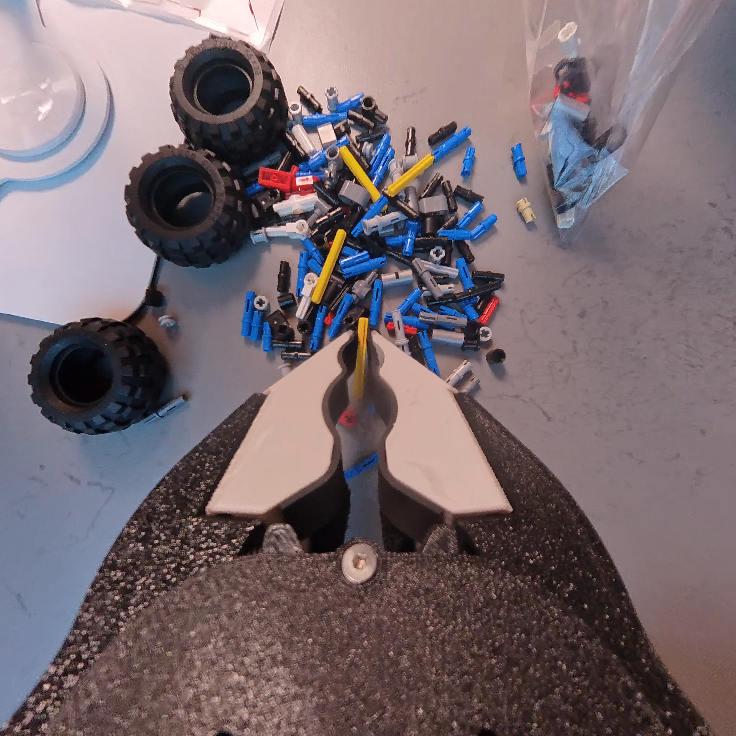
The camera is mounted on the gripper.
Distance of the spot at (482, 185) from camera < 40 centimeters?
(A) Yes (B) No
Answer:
A
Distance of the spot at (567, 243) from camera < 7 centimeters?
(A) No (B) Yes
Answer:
A
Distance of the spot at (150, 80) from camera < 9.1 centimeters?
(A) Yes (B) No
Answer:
B
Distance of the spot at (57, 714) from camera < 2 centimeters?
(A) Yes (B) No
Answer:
B
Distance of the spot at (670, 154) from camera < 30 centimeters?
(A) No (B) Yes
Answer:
B
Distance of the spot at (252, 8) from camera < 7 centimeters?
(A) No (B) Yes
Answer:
A
